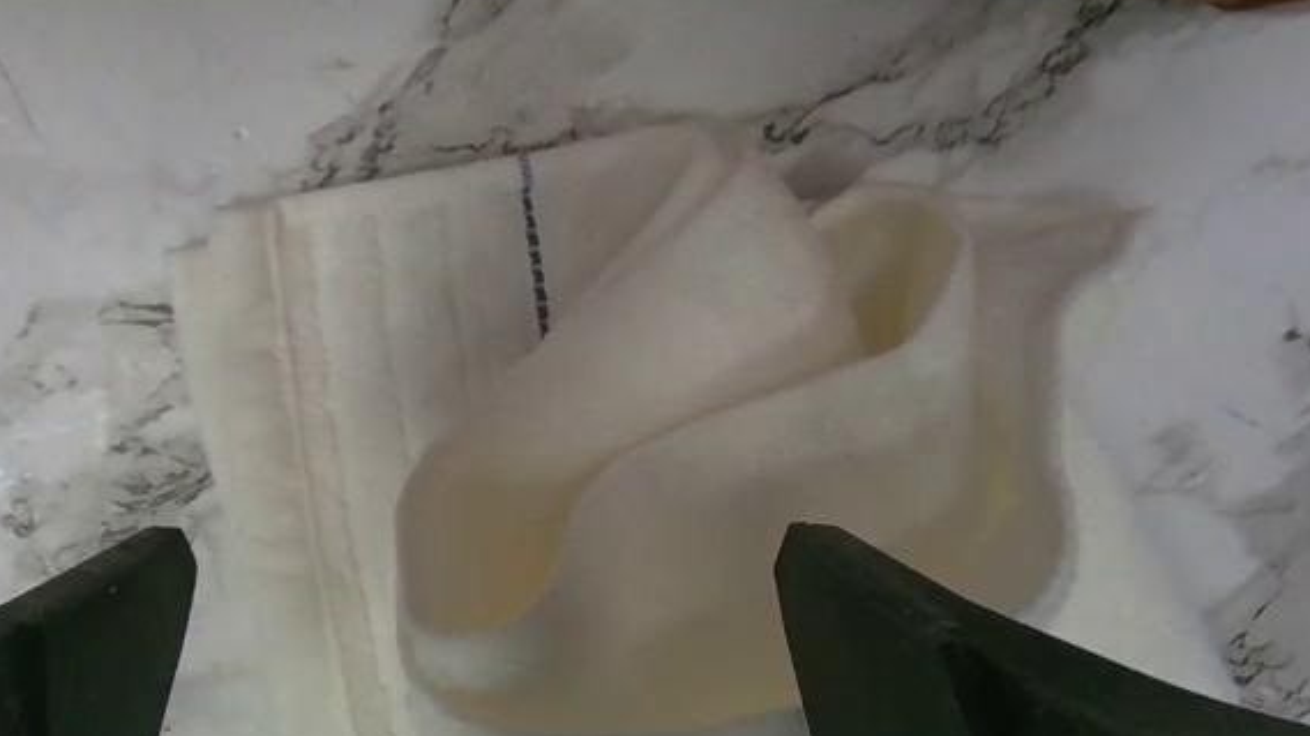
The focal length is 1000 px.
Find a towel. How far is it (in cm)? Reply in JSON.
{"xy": [570, 361], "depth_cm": 18.6}
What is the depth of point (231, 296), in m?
0.208
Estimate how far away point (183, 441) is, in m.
0.221
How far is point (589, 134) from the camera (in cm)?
20.8
